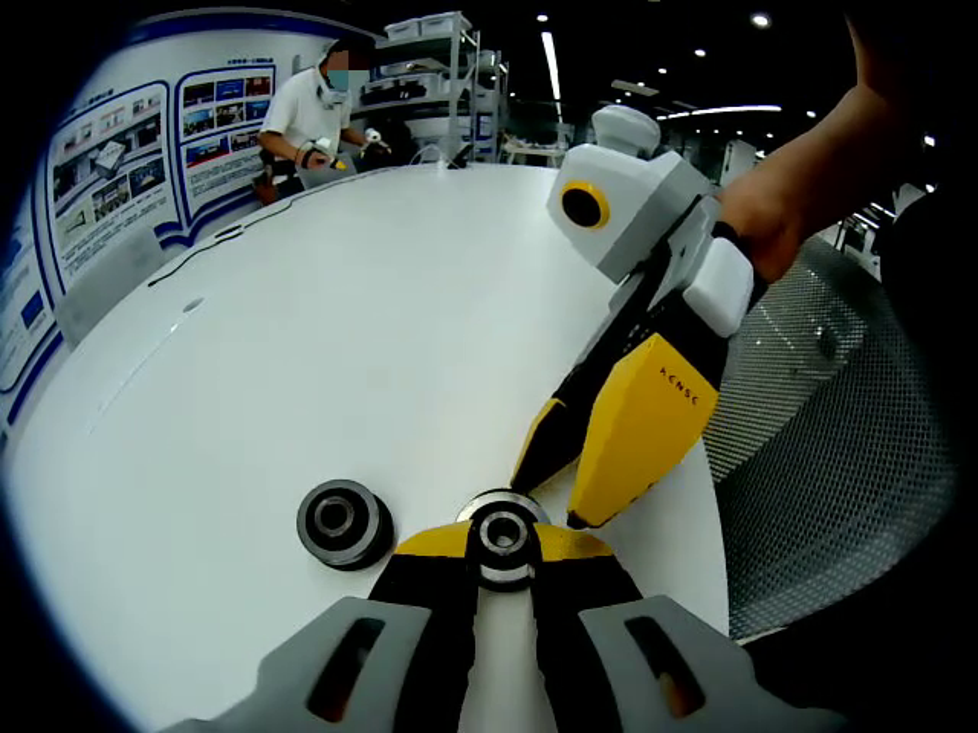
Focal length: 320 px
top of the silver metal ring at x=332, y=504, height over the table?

2.2 cm.

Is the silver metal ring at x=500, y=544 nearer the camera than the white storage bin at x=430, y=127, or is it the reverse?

The silver metal ring.

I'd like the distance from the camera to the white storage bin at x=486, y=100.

238.4 cm.

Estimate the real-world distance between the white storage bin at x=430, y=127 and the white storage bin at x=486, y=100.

106.2 cm.

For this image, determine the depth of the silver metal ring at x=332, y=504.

12.2 cm.

